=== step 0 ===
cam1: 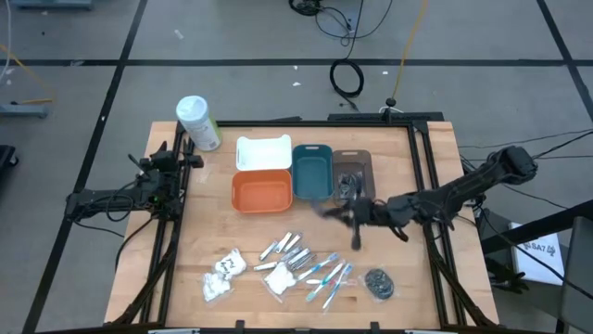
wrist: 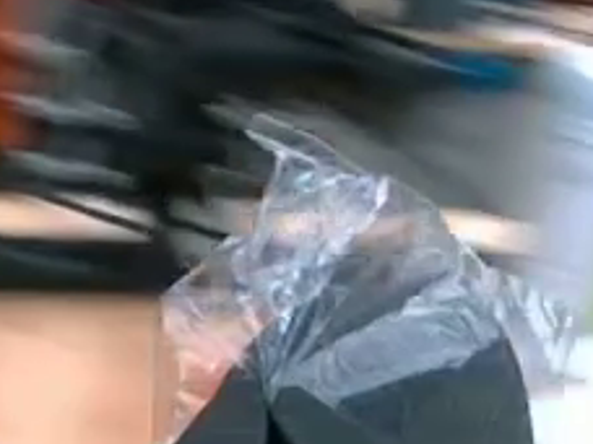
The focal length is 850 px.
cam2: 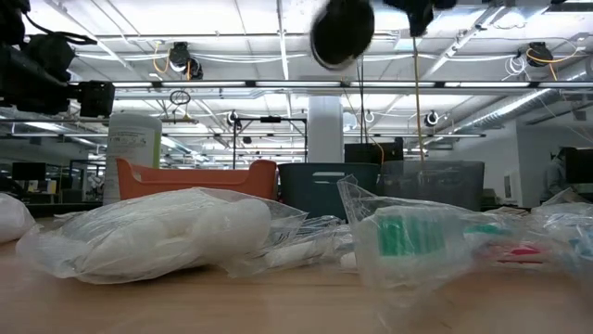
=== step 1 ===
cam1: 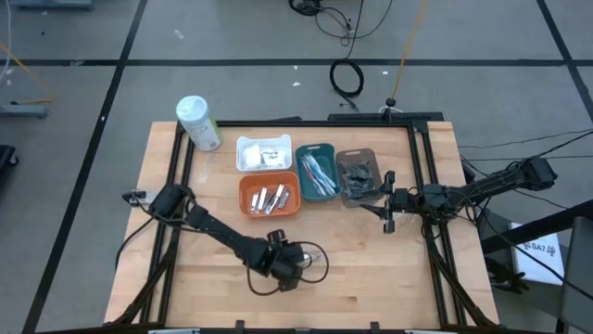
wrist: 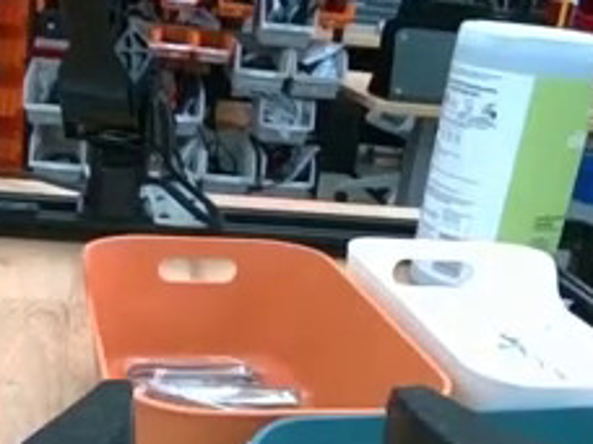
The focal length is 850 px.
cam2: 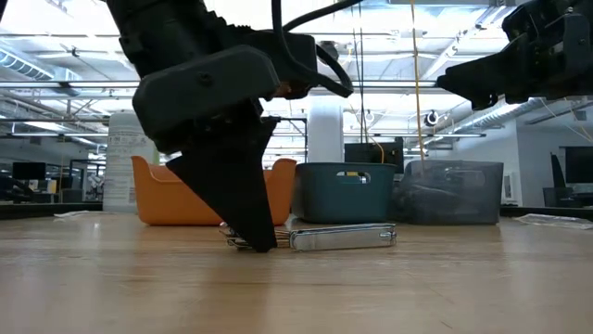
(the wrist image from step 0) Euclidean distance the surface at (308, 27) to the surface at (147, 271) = 0.219 m.
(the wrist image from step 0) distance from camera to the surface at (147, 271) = 0.628 m.
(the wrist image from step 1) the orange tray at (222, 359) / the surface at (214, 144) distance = 1.991 m.
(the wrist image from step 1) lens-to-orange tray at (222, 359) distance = 0.532 m.
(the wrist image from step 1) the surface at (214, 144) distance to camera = 2.487 m.
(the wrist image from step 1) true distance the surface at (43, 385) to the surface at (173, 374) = 0.078 m.
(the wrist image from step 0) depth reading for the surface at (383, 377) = 0.124 m.
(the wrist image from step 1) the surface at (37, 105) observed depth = 2.627 m.
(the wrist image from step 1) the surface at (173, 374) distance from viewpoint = 0.498 m.
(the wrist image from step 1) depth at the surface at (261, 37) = 2.318 m.
